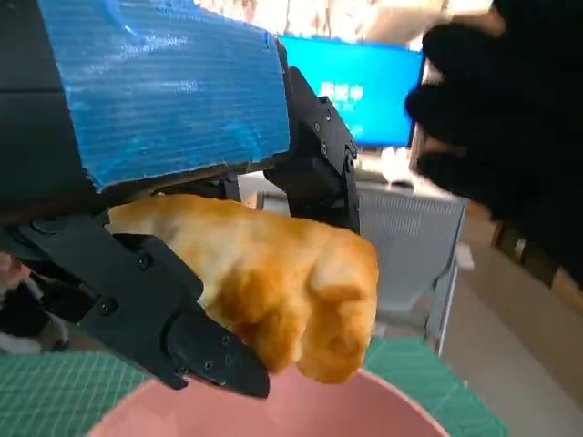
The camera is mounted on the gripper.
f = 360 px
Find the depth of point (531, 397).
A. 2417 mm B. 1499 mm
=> B
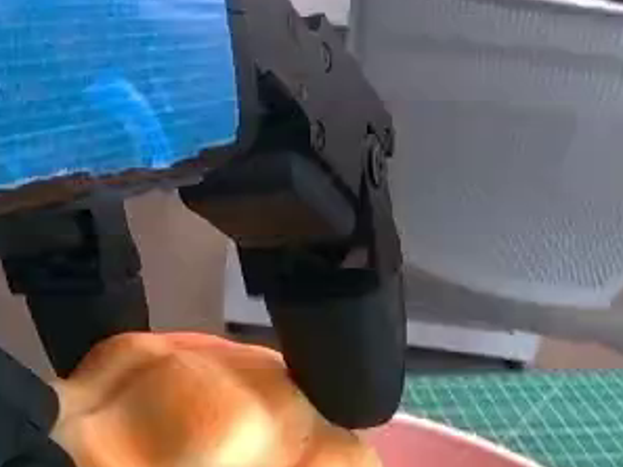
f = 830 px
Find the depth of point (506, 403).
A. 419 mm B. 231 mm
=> A
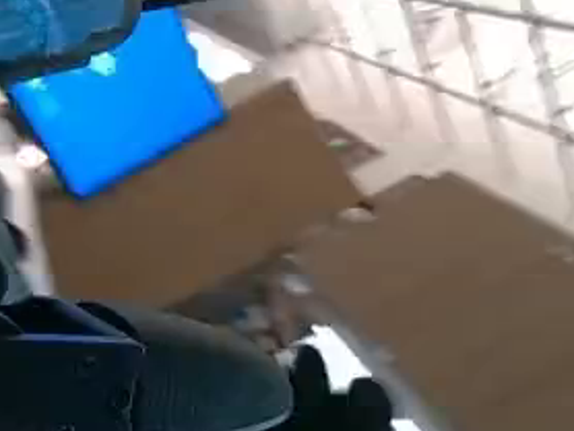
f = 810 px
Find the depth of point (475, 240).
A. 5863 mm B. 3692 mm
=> B
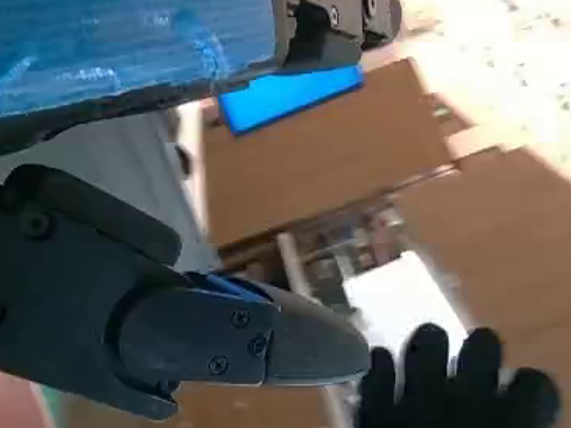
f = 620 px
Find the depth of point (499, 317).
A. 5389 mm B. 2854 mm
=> B
